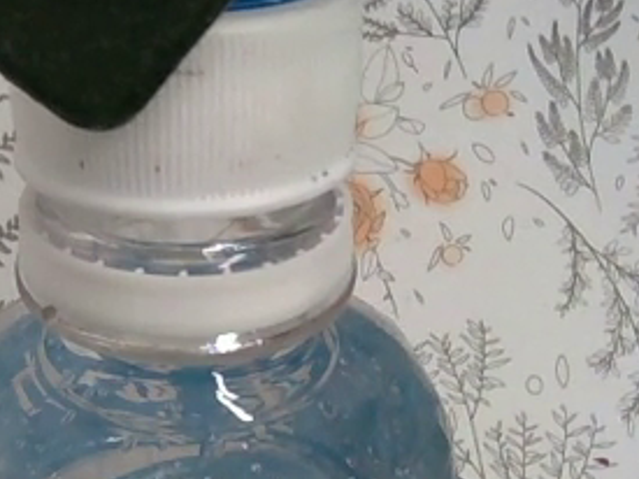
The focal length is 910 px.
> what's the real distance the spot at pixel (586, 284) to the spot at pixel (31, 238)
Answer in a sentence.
I get 30.1 centimetres.
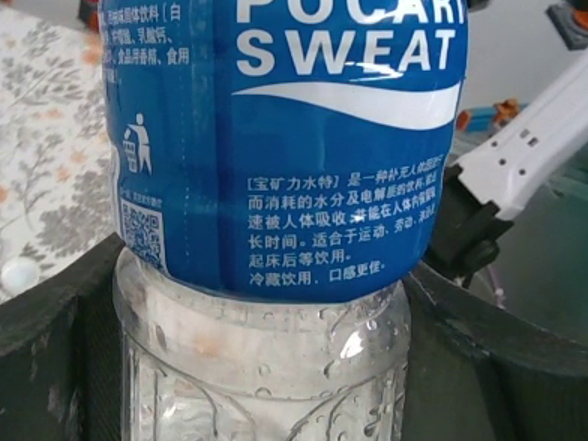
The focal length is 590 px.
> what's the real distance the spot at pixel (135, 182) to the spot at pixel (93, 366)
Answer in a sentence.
I get 3.2 centimetres.
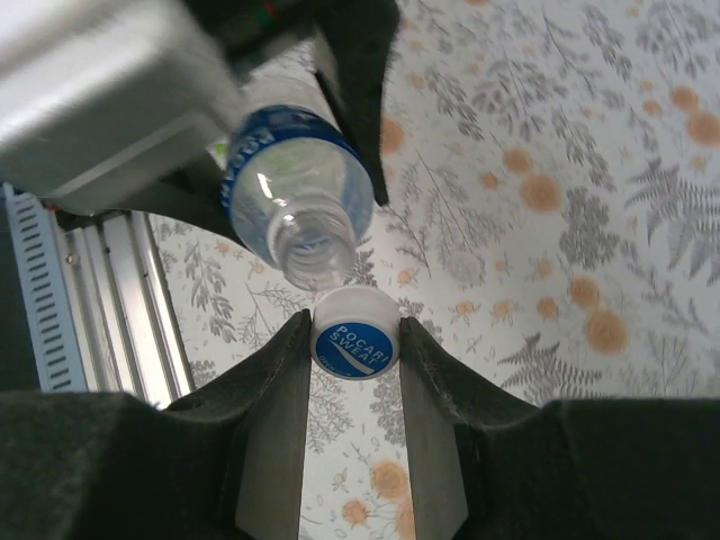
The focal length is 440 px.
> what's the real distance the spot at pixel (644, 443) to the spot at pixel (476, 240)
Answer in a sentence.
I get 41.4 centimetres.
